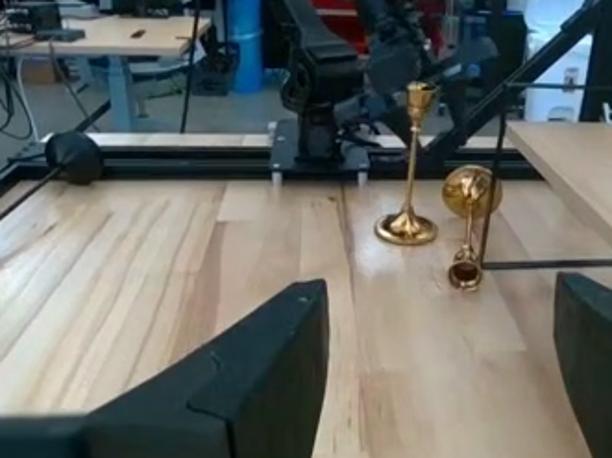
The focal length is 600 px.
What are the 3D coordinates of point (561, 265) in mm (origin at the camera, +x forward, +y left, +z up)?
(570, -254, -36)

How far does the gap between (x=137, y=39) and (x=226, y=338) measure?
2.19 m

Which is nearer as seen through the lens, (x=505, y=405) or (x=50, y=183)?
(x=505, y=405)

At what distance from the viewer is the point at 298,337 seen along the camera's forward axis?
0.08 metres

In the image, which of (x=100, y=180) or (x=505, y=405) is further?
(x=100, y=180)

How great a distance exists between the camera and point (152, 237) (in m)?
0.64

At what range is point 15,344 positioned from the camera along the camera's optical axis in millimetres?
484

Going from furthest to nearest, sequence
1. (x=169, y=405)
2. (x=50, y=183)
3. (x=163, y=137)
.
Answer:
(x=163, y=137), (x=50, y=183), (x=169, y=405)

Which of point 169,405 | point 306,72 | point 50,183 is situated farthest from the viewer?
point 50,183

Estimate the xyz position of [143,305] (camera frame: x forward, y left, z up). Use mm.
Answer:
(528, 133, -63)

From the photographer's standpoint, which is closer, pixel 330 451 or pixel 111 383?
pixel 330 451

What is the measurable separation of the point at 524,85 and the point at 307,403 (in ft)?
2.20

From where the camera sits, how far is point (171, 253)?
1.991ft

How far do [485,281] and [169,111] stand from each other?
316.2 centimetres

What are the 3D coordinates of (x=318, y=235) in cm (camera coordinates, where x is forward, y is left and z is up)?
(63.9, -1.6, -0.6)

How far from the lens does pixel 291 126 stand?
0.86m

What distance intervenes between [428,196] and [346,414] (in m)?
0.38

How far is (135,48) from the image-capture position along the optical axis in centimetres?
199.0

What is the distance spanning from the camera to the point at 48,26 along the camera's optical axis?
2136mm

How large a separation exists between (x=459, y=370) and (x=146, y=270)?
301mm

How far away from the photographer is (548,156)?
0.43 m

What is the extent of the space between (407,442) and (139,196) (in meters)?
0.47

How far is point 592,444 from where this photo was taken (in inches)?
3.42
